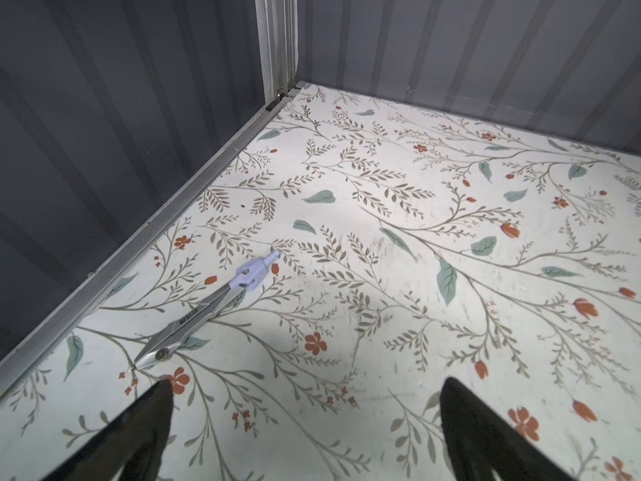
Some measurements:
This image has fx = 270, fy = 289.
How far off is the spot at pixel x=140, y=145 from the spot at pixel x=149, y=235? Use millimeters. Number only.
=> 86
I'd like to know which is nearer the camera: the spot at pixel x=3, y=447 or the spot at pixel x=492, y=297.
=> spot at pixel x=3, y=447
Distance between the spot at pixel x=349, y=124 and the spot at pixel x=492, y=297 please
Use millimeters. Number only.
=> 242
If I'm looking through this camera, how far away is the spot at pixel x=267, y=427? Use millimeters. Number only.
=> 152
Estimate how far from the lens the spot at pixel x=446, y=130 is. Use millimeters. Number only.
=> 347
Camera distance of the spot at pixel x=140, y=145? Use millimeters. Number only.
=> 265
